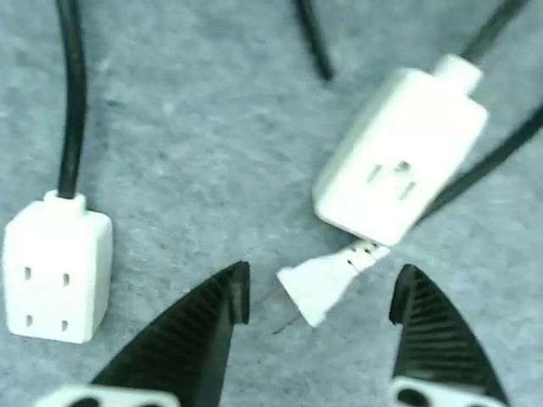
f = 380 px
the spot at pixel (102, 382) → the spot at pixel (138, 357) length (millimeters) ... 9
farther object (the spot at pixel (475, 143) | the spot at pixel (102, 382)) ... spot at pixel (475, 143)
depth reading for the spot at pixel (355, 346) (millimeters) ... 169
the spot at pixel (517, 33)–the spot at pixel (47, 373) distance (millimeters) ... 231
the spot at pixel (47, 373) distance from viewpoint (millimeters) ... 177
